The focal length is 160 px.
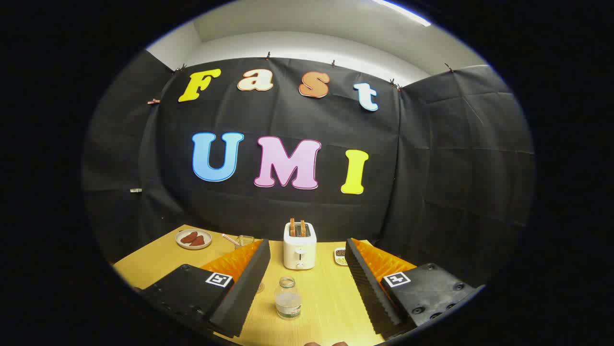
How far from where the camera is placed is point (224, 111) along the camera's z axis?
72.1 centimetres

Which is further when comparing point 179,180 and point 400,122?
point 400,122

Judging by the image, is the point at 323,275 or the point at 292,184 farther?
the point at 292,184

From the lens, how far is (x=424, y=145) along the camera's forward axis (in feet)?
2.633

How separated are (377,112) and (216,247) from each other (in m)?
1.293

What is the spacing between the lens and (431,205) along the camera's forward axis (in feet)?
2.369

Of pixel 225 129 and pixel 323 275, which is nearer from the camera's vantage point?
pixel 323 275

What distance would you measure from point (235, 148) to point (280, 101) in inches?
15.33

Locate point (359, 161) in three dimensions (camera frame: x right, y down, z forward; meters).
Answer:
(0.289, -0.123, 0.887)

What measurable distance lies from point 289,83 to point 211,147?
61.7cm

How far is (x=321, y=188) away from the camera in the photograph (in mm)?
850

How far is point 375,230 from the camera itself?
944 millimetres

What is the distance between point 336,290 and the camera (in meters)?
0.387

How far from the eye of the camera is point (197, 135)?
0.701 meters

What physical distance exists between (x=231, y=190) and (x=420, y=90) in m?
1.494

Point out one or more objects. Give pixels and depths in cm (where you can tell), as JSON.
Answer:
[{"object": "toaster", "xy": [299, 245], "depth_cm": 49.0}, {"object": "bench", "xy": [326, 297]}, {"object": "bottle", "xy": [288, 299]}]

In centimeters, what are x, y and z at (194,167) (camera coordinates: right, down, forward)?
(-64.9, -7.4, 71.2)

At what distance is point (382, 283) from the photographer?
6.3 centimetres
